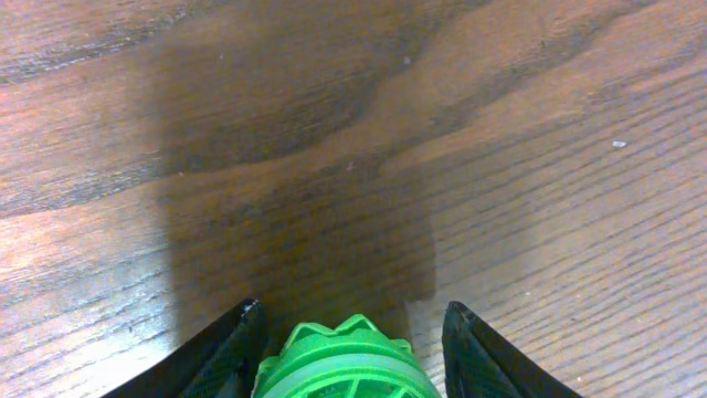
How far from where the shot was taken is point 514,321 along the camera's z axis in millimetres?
112

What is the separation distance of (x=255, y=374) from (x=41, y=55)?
9.0cm

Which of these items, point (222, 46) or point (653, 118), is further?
point (653, 118)

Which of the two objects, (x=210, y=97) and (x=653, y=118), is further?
(x=653, y=118)

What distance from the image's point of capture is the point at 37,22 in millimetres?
79

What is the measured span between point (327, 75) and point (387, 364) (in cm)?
7.1

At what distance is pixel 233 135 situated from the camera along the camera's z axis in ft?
0.295

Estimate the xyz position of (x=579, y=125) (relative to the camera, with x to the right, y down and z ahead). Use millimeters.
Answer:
(67, -21, 105)

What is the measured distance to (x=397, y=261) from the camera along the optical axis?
10.2cm

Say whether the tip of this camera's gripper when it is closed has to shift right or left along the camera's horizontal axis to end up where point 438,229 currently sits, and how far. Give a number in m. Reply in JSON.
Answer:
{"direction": "right", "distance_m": 0.025}

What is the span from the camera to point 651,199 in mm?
113

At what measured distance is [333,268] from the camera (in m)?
0.100

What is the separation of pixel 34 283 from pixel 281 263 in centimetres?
6.0

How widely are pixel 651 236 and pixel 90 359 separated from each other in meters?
0.170

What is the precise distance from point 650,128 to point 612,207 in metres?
0.026

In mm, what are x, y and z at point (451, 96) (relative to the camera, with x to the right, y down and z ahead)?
(27, -27, 97)

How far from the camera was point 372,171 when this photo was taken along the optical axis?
0.319ft

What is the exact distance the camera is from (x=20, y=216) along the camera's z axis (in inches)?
3.35

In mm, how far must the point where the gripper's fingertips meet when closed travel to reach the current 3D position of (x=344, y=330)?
2

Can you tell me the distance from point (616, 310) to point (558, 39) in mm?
89

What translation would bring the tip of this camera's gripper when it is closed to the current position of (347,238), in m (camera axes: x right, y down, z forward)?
(-0.001, -0.024, 0.004)

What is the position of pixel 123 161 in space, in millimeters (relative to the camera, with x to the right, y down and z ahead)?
(-55, -9, 87)

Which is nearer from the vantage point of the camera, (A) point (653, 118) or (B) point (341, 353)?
(B) point (341, 353)

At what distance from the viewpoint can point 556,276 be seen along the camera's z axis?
0.366 ft

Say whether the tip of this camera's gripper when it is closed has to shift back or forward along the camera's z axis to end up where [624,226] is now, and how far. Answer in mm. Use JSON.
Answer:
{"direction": "forward", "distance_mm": 18}
